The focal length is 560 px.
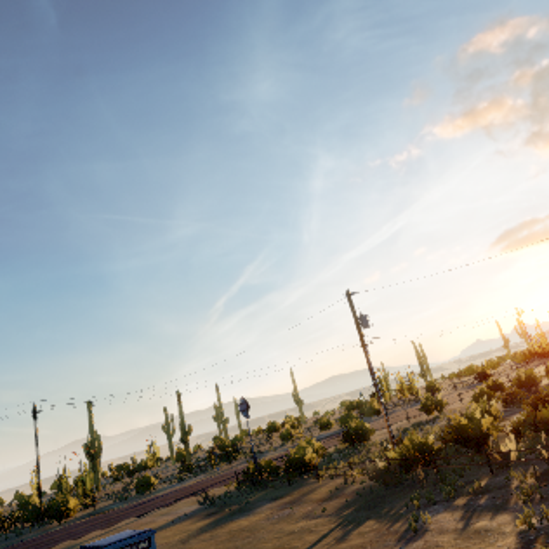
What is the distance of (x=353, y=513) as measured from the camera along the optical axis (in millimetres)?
21988

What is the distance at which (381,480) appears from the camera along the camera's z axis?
86.2 feet

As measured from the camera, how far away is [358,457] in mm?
36378

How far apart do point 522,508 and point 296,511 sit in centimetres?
1011

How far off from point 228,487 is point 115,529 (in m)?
7.04

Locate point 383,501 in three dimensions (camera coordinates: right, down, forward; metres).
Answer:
(3.92, 8.05, 22.77)

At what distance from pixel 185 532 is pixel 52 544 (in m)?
10.1

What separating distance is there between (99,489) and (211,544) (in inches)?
1788

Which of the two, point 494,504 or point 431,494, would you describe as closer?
point 494,504

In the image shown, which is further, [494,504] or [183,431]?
[183,431]

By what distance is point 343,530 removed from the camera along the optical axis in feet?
65.3

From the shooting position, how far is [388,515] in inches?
808

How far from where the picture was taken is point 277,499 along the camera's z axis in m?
29.2

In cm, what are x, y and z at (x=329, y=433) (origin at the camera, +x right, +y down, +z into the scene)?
(532, 1534, 6082)

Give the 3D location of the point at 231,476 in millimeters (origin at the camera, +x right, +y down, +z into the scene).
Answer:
(-3193, 13785, 42886)

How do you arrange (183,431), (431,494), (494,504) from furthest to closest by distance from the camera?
(183,431) > (431,494) > (494,504)

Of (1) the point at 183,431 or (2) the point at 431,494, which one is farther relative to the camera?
(1) the point at 183,431

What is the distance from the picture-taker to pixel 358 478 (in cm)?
2891

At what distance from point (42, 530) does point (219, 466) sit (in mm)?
15869

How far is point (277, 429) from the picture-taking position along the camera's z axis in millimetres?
81241

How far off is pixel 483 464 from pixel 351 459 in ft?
33.8

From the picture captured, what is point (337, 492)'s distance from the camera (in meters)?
26.9

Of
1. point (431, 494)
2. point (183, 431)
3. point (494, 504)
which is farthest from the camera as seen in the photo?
point (183, 431)
